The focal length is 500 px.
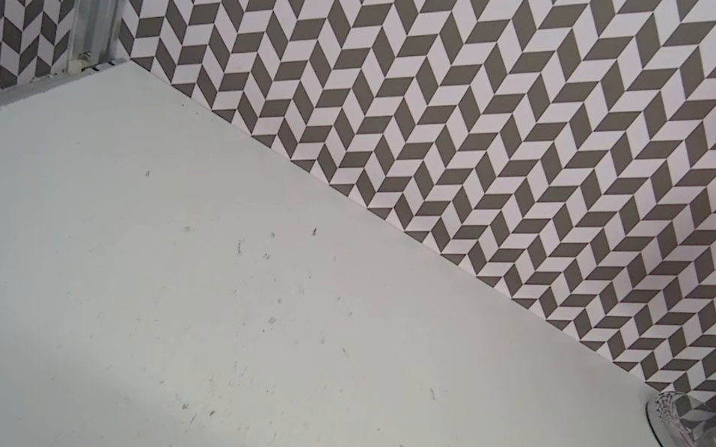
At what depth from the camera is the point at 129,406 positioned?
9.21 inches

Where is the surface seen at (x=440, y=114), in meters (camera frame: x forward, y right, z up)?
(0.546, 0.083, 0.098)

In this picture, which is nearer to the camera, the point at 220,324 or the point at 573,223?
the point at 220,324

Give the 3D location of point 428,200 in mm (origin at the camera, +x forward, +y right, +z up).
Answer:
(583, 78, 18)

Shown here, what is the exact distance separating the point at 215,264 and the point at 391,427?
0.530 ft

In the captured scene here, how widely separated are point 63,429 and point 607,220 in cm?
54.5

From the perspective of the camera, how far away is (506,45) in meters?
0.517

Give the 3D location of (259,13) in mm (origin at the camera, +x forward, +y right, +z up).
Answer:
(530, -98, 189)

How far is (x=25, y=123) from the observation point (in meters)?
0.365

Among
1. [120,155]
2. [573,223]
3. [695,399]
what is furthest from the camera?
[695,399]

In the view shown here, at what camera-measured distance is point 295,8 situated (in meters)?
0.524

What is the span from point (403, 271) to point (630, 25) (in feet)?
0.929

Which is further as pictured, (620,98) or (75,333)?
(620,98)

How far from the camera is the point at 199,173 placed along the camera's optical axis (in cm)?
43.7

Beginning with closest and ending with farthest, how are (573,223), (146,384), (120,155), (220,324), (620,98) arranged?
(146,384), (220,324), (120,155), (620,98), (573,223)

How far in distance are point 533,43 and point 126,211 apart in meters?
0.392

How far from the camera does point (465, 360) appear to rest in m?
0.434

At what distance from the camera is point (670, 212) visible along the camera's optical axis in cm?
56.3

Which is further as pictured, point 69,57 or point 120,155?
point 69,57

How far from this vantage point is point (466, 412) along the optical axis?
37.9cm

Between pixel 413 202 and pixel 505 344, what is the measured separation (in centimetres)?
17.7

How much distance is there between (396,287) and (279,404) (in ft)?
0.664

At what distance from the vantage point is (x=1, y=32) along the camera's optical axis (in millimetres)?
439
